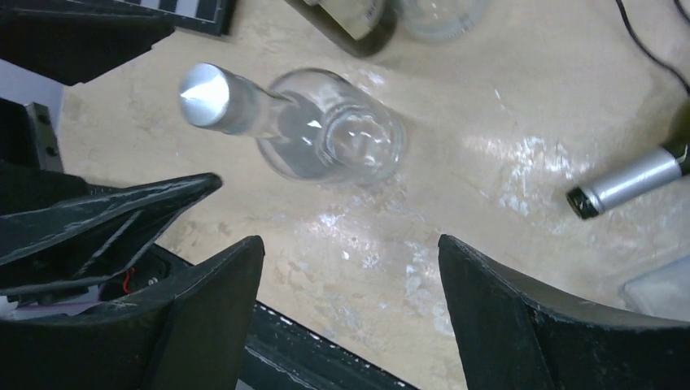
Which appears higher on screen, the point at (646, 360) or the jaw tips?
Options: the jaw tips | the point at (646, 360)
the jaw tips
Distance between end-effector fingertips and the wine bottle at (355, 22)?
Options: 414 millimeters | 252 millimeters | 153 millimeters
252 millimeters
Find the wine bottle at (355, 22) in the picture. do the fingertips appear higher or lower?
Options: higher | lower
lower
